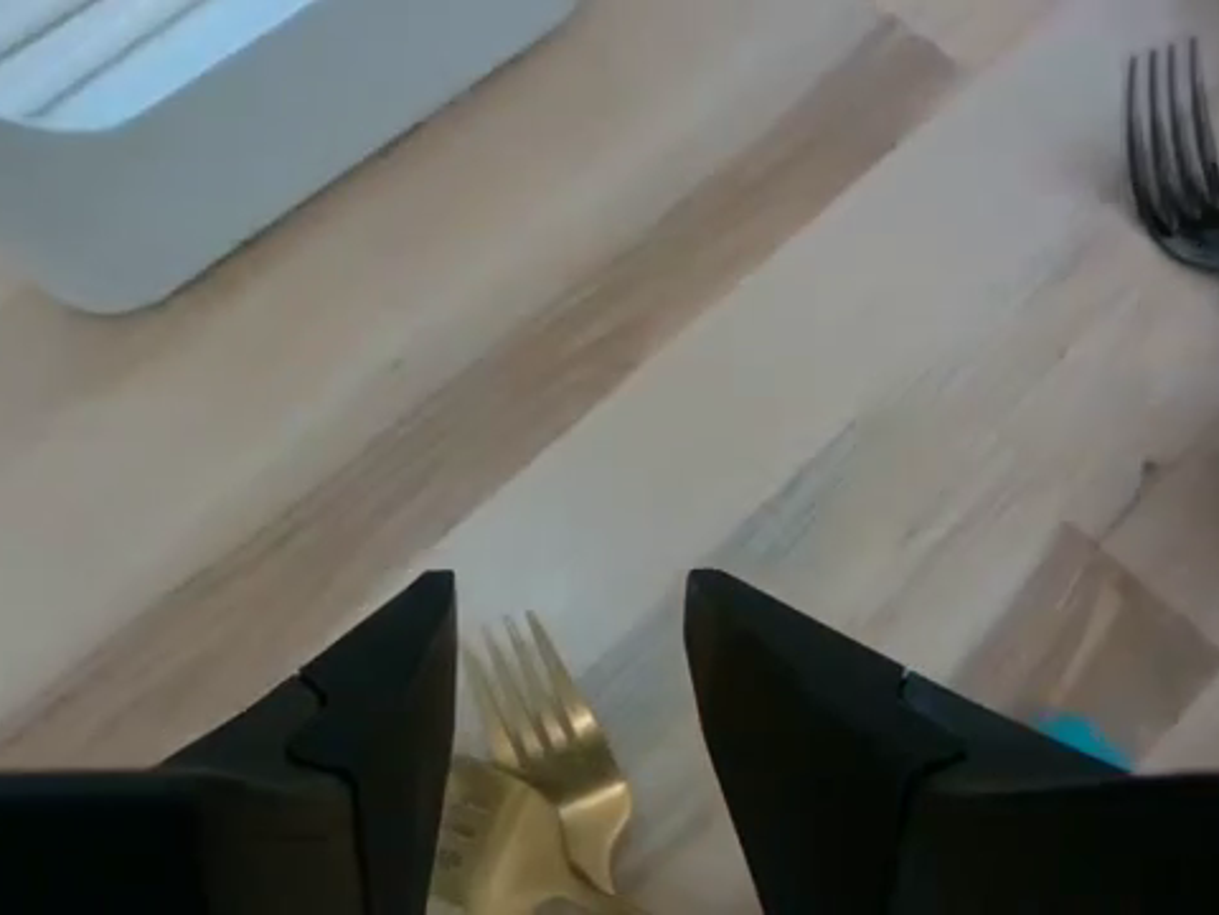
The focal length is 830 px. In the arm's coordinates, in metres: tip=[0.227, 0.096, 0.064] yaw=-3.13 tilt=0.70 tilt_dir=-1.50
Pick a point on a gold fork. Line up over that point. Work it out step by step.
Gold fork: pixel (549, 745)
Where the gripper would land: (564, 671)
Gap right in the image ≈ -0.004 m
Gap up in the image ≈ -0.015 m
Image right, in the arm's axes = (cos(yaw), sin(yaw)) = (cos(-3.13), sin(-3.13)) = (-1.000, -0.012)
Image up, in the arm's axes = (-sin(yaw), cos(yaw)) = (0.012, -1.000)
Move = gap right × image right + gap up × image up = -0.004 × (-1.000, -0.012) + (-0.015) × (0.012, -1.000) = (0.004, 0.015) m
Target = tip + move = (0.227, 0.096) + (0.004, 0.015) = (0.231, 0.111) m
Distance to move = √(0.004² + 0.015²) = 0.016 m
Lined up to begin with (within 0.02 m)? 0.016 < 0.02, so yes
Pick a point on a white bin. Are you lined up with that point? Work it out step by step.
White bin: pixel (120, 202)
Where the gripper would land: (564, 671)
Gap right in the image ≈ -0.095 m
Gap up in the image ≈ 0.096 m
Image right, in the arm's axes = (cos(yaw), sin(yaw)) = (cos(-3.13), sin(-3.13)) = (-1.000, -0.012)
Image up, in the arm's axes = (-sin(yaw), cos(yaw)) = (0.012, -1.000)
Move = gap right × image right + gap up × image up = -0.095 × (-1.000, -0.012) + 0.096 × (0.012, -1.000) = (0.096, -0.095) m
Target = tip + move = (0.227, 0.096) + (0.096, -0.095) = (0.323, 0.001) m
Distance to move = √(0.096² + (-0.095)²) = 0.135 m
Lined up (within 0.02 m)? 0.135 ≥ 0.02, so no
